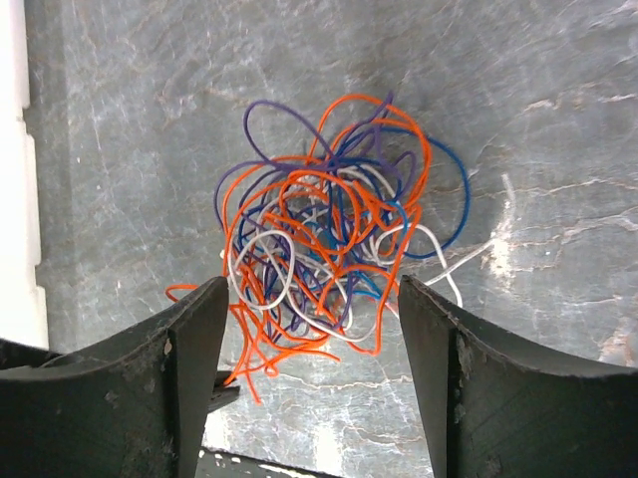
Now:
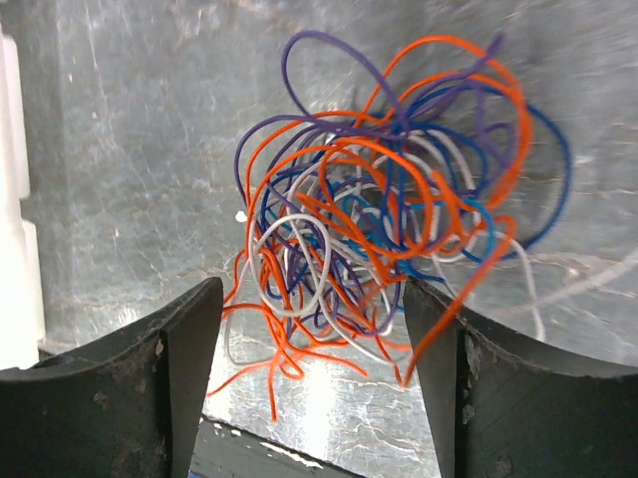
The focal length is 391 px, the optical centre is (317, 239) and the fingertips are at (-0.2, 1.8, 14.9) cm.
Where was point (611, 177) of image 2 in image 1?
[494, 183]
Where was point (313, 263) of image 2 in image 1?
[281, 269]
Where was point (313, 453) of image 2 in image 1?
[308, 466]
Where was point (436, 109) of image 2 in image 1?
[362, 149]
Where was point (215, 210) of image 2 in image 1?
[203, 252]
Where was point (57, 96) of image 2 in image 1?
[67, 175]
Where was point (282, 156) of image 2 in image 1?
[251, 193]
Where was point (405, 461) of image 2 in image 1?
[388, 456]
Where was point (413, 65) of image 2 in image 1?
[341, 119]
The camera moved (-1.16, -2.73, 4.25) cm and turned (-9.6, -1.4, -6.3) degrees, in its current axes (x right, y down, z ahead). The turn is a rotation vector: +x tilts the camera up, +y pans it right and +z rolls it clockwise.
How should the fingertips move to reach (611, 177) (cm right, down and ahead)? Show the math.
Match in image 1: (494, 183)
Lens distortion: small
With the camera's turn undone = (494, 183) rotated by (9.6, 1.4, 6.3) degrees = (521, 135)
Disparity in x = 521 - 611 = -90 px
Pixels from centre = 521 - 317 = 204 px
Depth = (focal length × move right - pixels from centre × move ahead) / disparity = (391 × (-1.16) - 204 × 4.25) / (-90) = (-453.56 - 867) / (-90) = -1320.56 / (-90) = 14.7 cm
Right of the camera ≈ 11.2 cm
Down from the camera ≈ -2.4 cm
From the fingertips = (right, down, depth) - fingertips = (11.2, -2.4, 14.7) - (-0.2, 1.8, 14.9) = (11.4, -4.2, -0.2) cm
Is that point where the fingertips would close? no
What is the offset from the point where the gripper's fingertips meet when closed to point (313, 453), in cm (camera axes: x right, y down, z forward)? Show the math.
Match in image 1: (308, 466)
Lens distortion: small
With the camera's turn undone = (308, 466) rotated by (9.6, 1.4, 6.3) degrees = (298, 384)
Disparity in y = 384 - 453 = -69 px
Pixels from centre = 384 - 239 = 145 px
Depth = (focal length × move down - pixels from centre × move ahead) / disparity = (391 × (-2.73) - 145 × 4.25) / (-69) = (-1067.43 - 616.25) / (-69) = -1683.68 / (-69) = 24.4 cm
Right of the camera ≈ -0.2 cm
Down from the camera ≈ 13.5 cm
From the fingertips = (right, down, depth) - fingertips = (-0.2, 13.5, 24.4) - (-0.2, 1.8, 14.9) = (0.0, 11.7, 9.5) cm
Is that point where the fingertips would close? no
